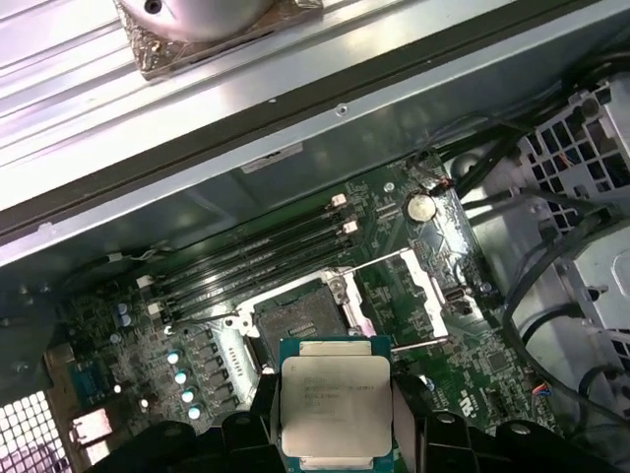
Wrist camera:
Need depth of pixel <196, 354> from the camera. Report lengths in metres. 0.282 metres
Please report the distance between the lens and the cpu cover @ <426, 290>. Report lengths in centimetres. 28.2 centimetres
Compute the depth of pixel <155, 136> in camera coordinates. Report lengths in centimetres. 32.1 centimetres
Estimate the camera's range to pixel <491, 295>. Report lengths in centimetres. 28.2 centimetres
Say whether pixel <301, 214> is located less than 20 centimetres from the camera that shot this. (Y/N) N
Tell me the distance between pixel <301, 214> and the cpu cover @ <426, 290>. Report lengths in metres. 0.106 metres
